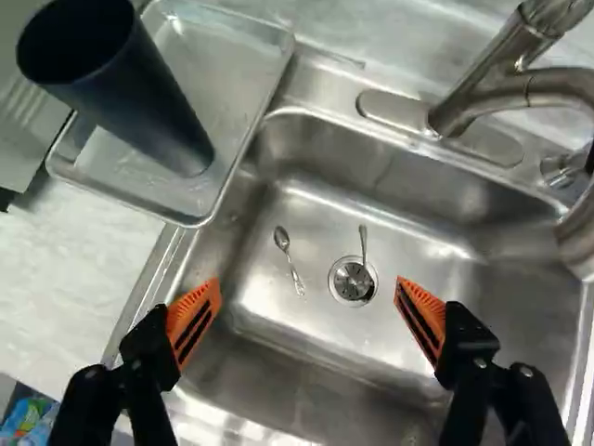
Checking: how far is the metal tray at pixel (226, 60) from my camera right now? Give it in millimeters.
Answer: 340 mm
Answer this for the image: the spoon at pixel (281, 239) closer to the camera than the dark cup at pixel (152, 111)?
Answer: no
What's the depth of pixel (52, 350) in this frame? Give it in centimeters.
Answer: 26.5 cm
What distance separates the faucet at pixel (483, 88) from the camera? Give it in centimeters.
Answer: 22.8 cm
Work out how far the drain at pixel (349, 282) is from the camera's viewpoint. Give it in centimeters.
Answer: 50.1 cm
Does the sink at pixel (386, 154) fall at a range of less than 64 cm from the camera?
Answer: yes
